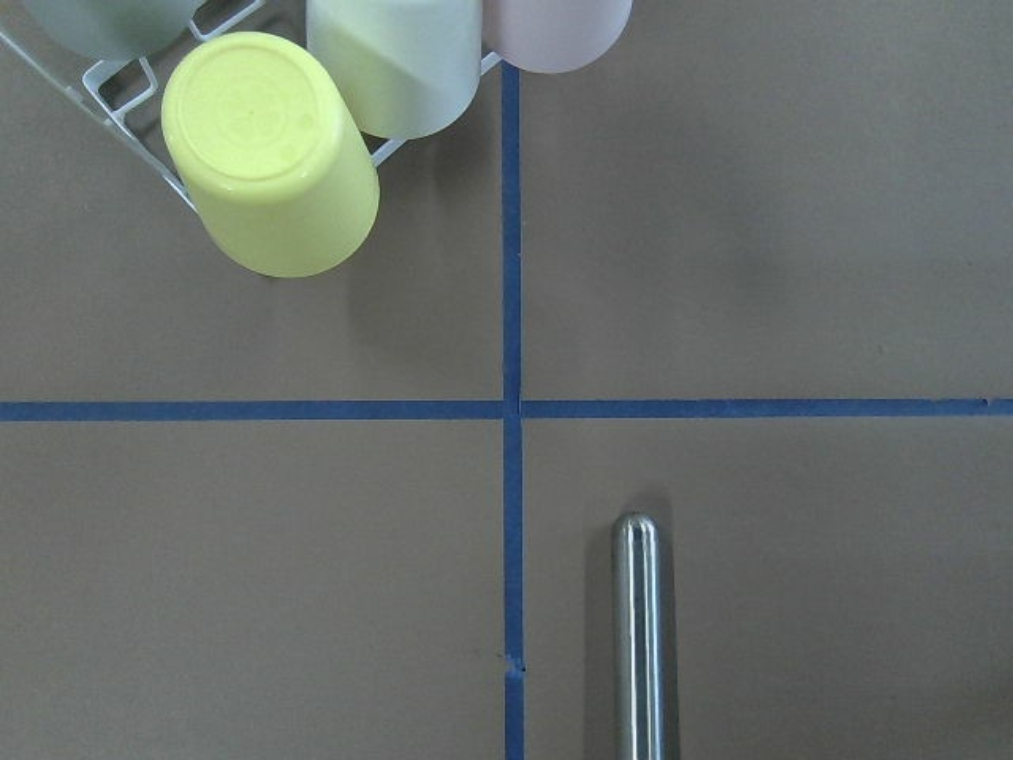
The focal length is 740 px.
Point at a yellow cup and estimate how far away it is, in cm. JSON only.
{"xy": [265, 143], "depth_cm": 23.6}
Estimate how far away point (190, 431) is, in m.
0.38
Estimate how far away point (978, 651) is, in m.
0.40
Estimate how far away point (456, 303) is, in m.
0.40
